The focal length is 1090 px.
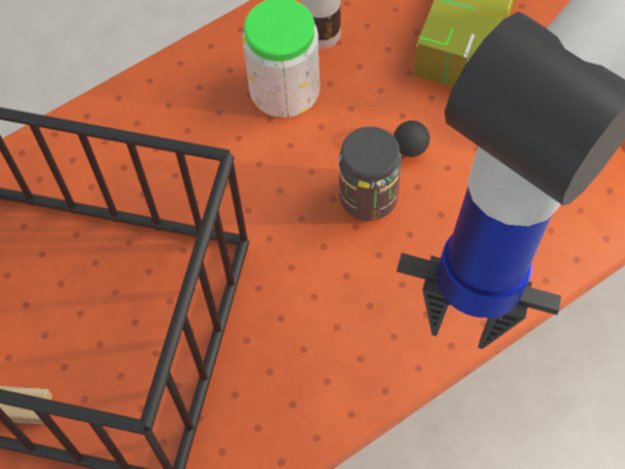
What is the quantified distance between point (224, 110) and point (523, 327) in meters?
0.407

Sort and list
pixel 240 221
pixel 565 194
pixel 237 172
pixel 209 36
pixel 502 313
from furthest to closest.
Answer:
1. pixel 209 36
2. pixel 237 172
3. pixel 240 221
4. pixel 502 313
5. pixel 565 194

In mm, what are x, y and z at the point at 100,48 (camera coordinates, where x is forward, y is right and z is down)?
(2253, -438, -384)

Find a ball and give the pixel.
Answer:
(412, 138)

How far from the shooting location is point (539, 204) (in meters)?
0.616

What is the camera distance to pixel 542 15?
1264mm

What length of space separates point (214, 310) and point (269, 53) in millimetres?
270

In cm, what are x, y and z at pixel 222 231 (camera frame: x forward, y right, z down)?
(99.9, -8.3, -0.3)

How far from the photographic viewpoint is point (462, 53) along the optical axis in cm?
116.8

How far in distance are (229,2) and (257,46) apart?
4.036 feet

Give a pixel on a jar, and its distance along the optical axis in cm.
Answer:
[369, 173], 106.4 cm

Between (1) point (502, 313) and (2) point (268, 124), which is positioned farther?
(2) point (268, 124)

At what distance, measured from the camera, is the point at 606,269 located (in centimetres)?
111.8

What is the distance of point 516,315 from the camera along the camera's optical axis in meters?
0.725

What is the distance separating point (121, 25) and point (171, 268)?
126.4 centimetres

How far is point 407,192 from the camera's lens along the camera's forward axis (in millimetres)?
1164

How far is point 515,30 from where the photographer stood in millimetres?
571

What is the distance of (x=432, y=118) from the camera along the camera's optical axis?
1205mm
